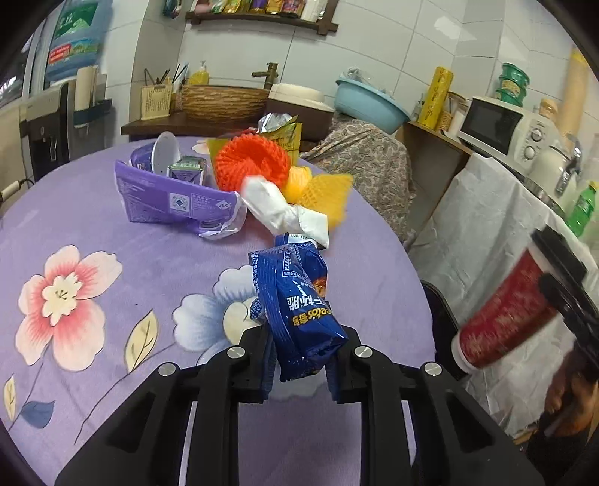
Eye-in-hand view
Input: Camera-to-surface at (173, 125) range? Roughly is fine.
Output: 647 mm
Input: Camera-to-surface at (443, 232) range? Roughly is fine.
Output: 650 mm
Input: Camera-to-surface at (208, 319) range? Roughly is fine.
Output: 178 mm
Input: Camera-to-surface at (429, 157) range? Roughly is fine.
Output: 1055 mm
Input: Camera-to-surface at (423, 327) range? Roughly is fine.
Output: 228 mm
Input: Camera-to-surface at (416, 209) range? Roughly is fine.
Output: 1154 mm
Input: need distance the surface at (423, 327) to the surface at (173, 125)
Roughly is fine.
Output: 914 mm
